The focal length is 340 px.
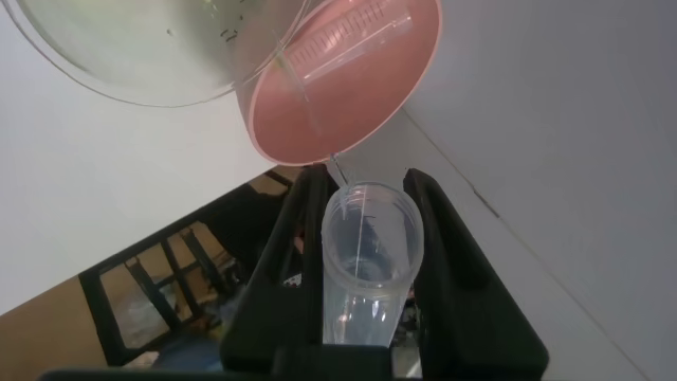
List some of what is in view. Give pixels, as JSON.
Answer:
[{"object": "clear plastic test tube", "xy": [365, 265]}]

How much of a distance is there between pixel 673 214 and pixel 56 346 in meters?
1.531

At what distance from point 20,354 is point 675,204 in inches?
61.70

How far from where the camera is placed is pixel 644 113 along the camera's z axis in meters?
0.209

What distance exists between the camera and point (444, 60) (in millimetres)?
334

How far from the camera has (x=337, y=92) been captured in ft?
0.963

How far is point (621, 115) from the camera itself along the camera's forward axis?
221 millimetres

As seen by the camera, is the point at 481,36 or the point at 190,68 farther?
the point at 481,36

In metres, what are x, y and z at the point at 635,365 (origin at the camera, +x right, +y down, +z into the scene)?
(0.281, 0.161, 0.320)

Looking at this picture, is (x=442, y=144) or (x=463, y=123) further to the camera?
(x=442, y=144)

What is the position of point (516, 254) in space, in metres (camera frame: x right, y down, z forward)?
(0.204, 0.068, 0.387)

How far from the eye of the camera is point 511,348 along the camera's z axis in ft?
0.212

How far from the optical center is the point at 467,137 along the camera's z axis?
1.198ft

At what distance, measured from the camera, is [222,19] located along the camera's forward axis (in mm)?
218

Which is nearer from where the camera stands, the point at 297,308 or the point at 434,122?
the point at 297,308

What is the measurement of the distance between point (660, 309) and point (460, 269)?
0.300 m

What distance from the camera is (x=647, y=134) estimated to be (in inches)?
8.38

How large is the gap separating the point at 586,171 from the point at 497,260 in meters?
0.181
